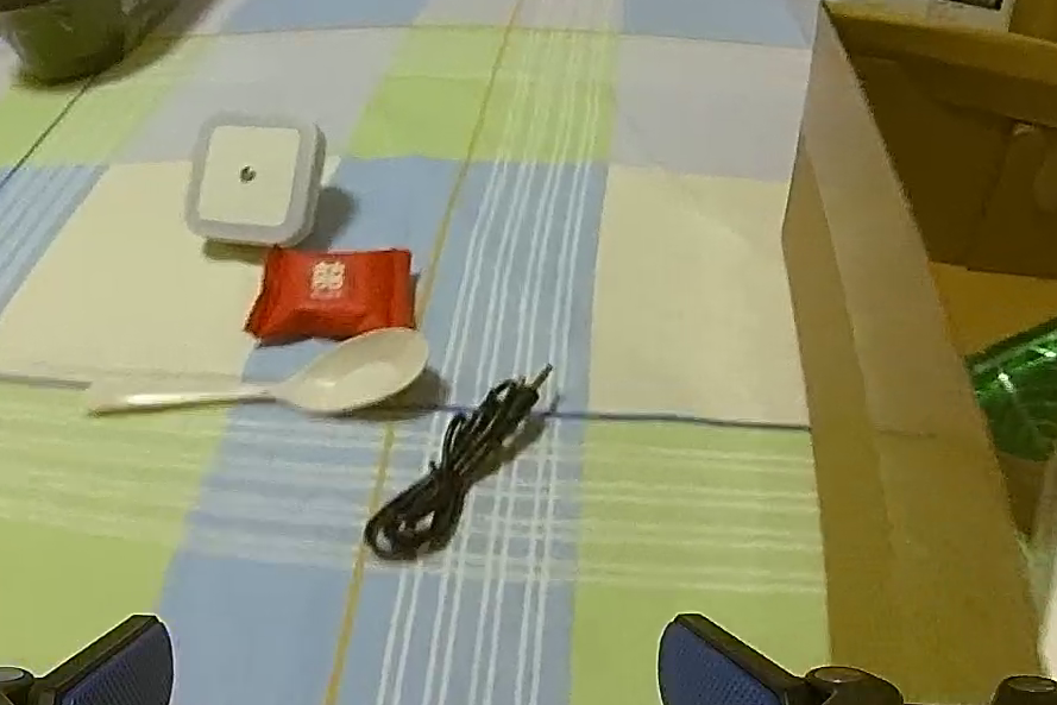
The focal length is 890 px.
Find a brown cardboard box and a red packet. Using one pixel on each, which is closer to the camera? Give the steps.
Brown cardboard box: at (980, 182), depth ≈ 34.2 cm
Red packet: at (333, 295), depth ≈ 37.8 cm
Compare the depths: 34.2 < 37.8
Answer: brown cardboard box
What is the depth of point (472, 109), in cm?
50.1
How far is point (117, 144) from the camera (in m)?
0.519
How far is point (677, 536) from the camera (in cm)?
30.5
